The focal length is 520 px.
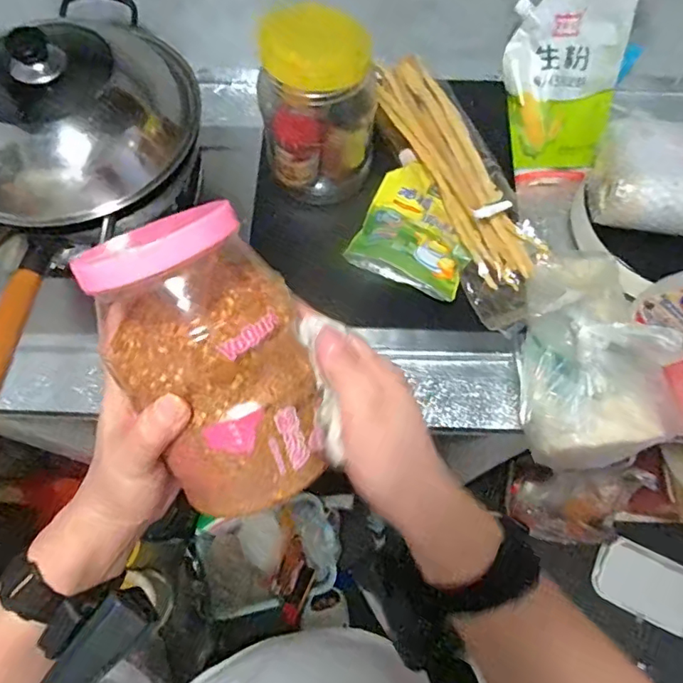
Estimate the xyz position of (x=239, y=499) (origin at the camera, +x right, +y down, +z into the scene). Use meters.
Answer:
(-0.059, 0.092, 0.305)

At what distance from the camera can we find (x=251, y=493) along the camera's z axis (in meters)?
0.303

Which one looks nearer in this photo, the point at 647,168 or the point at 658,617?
the point at 647,168

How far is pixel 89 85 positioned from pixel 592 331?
24.55 inches

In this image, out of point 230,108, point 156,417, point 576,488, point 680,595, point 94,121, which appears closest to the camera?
point 156,417

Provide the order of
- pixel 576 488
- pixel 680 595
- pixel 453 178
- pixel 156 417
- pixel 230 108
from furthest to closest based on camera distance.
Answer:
pixel 680 595 → pixel 576 488 → pixel 230 108 → pixel 453 178 → pixel 156 417

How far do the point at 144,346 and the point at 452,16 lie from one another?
68.6 cm

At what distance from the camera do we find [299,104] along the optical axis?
0.578 metres

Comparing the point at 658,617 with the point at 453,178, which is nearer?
the point at 453,178

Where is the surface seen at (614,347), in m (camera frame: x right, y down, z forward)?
(0.303, 0.007, 0.582)

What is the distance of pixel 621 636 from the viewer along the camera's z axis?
1.221 metres

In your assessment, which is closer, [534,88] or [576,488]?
[534,88]

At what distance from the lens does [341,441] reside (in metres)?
0.292

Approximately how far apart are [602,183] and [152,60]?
0.586m

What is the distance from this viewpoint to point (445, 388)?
68.6cm

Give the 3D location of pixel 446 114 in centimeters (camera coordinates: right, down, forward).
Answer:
(14.3, -30.8, 71.3)

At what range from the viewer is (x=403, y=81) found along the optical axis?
72.6 cm

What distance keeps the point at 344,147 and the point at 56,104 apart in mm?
327

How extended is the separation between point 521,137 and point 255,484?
656 mm

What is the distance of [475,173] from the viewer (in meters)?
0.682

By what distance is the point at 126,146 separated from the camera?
0.616m

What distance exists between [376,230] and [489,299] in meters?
0.158

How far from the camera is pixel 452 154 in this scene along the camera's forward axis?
2.258 feet
